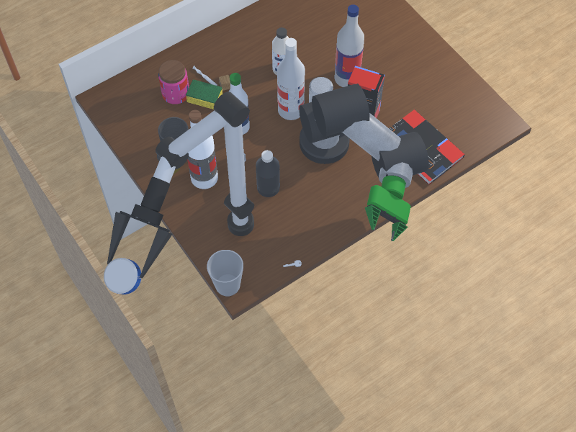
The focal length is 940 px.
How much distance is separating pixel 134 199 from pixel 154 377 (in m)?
1.047

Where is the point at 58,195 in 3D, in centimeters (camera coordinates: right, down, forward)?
(-88.8, -7.9, 363.4)

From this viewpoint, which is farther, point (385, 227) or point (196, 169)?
point (385, 227)

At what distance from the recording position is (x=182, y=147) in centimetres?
219.3

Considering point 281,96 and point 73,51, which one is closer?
point 281,96

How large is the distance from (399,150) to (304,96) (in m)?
0.408

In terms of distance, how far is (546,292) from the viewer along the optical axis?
3432 millimetres

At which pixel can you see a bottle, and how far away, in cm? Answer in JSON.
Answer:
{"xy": [202, 159], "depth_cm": 247.0}

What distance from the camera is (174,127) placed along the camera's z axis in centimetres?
262.8

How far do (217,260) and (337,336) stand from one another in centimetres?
106.0

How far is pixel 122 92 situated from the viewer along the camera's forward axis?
2.761m

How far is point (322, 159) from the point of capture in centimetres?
261.5

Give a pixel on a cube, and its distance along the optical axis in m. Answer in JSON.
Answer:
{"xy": [225, 82], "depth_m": 2.742}

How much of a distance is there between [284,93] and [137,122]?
17.50 inches

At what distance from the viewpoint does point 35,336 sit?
335.1 centimetres

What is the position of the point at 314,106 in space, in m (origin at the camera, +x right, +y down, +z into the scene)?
(0.067, -0.278, 2.392)

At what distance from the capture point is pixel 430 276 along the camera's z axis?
11.362 feet

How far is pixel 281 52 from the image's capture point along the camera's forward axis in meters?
2.692

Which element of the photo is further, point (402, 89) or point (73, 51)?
point (73, 51)
